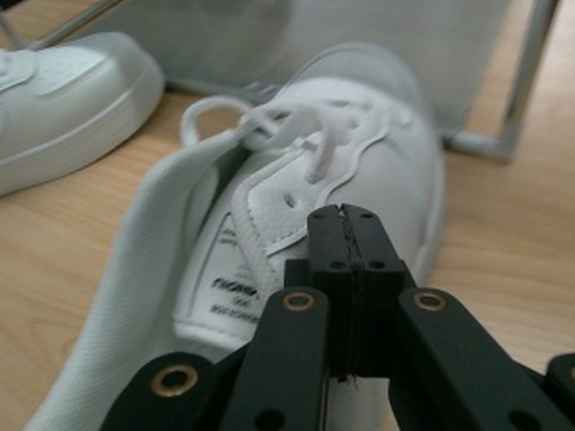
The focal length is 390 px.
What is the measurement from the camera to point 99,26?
17.81 inches

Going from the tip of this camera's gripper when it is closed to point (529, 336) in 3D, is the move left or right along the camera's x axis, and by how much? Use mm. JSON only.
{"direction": "right", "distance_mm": 93}

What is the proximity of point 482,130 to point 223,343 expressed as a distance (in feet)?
0.720

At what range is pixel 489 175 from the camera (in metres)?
0.225

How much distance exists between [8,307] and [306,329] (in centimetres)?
23.5

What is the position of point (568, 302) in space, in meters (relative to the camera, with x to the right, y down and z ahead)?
(0.130, 0.040, 0.173)

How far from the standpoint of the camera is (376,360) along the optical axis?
7.8cm

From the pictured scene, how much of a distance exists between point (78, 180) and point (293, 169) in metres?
0.214

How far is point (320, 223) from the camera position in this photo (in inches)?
3.85

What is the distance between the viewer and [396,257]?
0.267 ft

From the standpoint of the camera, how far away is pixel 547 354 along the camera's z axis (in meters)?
0.161

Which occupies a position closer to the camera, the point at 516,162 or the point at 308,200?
the point at 308,200

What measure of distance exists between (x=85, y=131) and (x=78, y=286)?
115 millimetres

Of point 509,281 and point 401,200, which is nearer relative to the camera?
point 401,200

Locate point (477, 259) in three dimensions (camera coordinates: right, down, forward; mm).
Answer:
(97, 22, 194)

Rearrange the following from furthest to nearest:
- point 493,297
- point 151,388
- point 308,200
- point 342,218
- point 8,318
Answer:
point 8,318, point 493,297, point 308,200, point 342,218, point 151,388

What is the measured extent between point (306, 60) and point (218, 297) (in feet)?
0.883

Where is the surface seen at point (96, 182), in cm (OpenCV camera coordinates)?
(-13.6, -2.4, 28.5)

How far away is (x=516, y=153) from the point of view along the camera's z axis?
0.760ft

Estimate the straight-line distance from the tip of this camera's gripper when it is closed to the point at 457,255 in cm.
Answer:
11.4

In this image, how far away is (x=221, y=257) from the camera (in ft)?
0.413

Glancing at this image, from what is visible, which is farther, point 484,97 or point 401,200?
point 484,97

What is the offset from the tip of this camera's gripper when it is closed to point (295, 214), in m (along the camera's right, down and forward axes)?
(-0.012, -0.007, 0.013)

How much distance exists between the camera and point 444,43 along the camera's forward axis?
1.027 ft

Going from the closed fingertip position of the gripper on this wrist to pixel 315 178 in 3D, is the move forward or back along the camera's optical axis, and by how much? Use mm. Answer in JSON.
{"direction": "forward", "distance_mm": 24}

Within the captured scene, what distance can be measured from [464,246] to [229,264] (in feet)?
0.442

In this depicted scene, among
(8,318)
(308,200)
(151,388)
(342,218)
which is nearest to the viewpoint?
(151,388)
